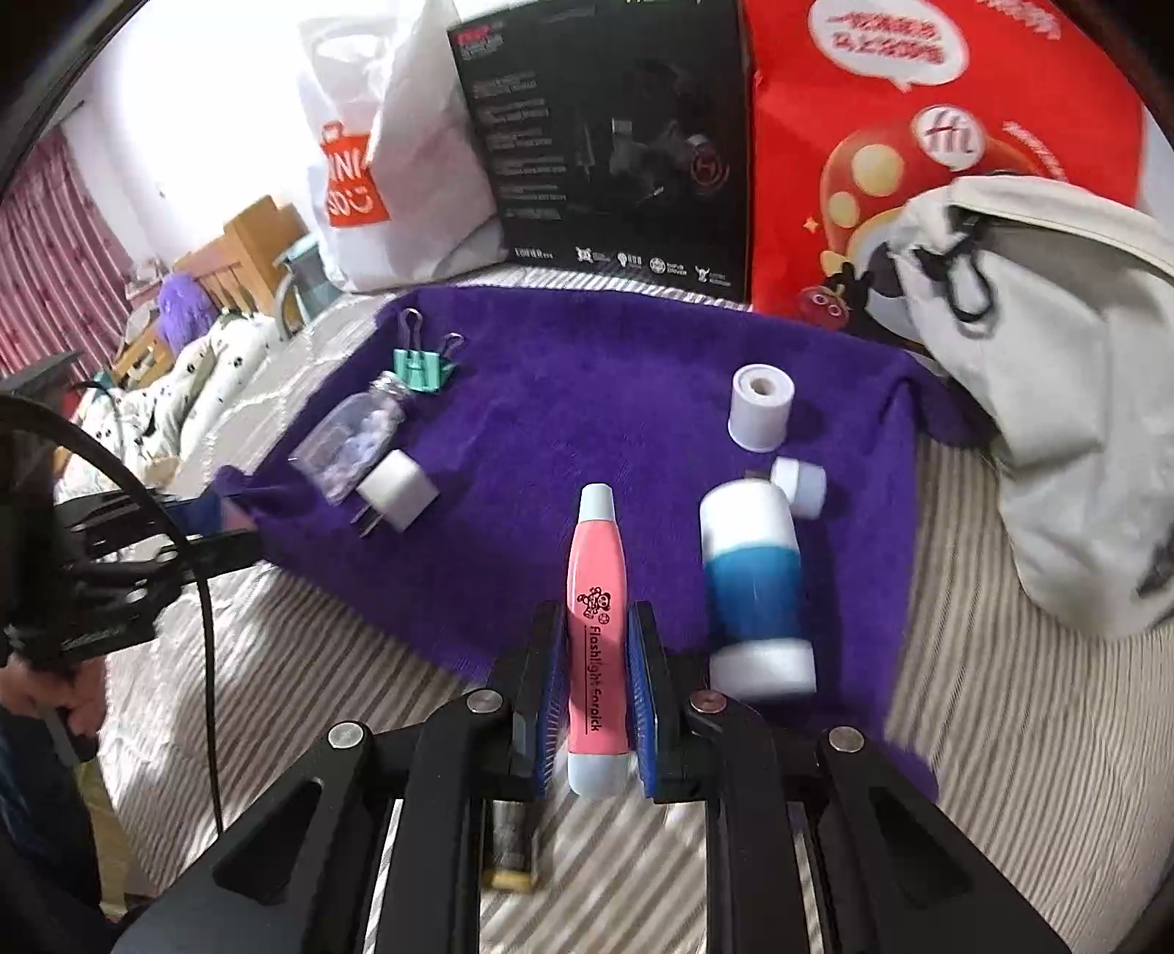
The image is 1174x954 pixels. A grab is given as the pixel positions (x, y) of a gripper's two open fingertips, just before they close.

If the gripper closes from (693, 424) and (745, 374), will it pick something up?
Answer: No

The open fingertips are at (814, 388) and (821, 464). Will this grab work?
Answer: No

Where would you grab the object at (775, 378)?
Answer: [[710, 409], [808, 429]]

